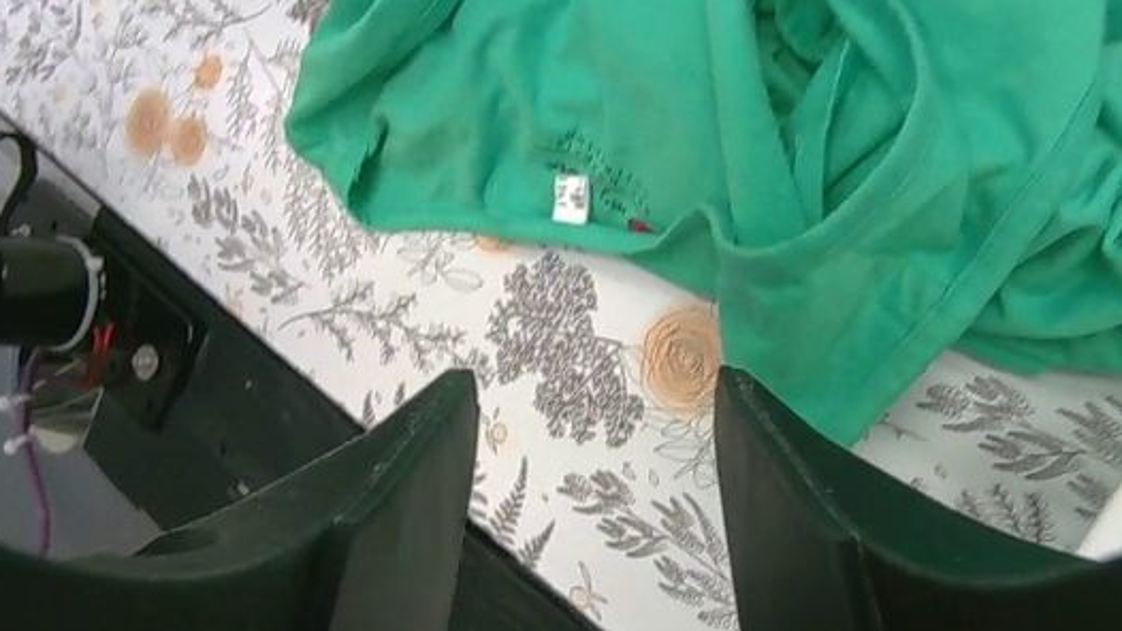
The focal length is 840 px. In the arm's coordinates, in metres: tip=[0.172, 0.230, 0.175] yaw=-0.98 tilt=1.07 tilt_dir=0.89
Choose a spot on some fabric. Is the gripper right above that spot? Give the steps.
Fabric: at (916, 41)
Spot straight below the gripper: (820, 385)
Gap right in the image ≈ 0.048 m
Gap up in the image ≈ 0.082 m
Image right, in the arm's axes = (cos(yaw), sin(yaw)) = (cos(-0.98), sin(-0.98)) = (0.557, -0.830)
Image up, in the arm's axes = (-sin(yaw), cos(yaw)) = (0.830, 0.557)
Move = gap right * image right + gap up * image up = 0.048 * (0.557, -0.830) + 0.082 * (0.830, 0.557) = (0.095, 0.006) m
Target = tip + move = (0.172, 0.230) + (0.095, 0.006) = (0.267, 0.236) m
Length of the move = sqrt(0.095^2 + 0.006^2) = 0.095 m
Lined up (within 0.02 m)? 0.095 >= 0.02, so no
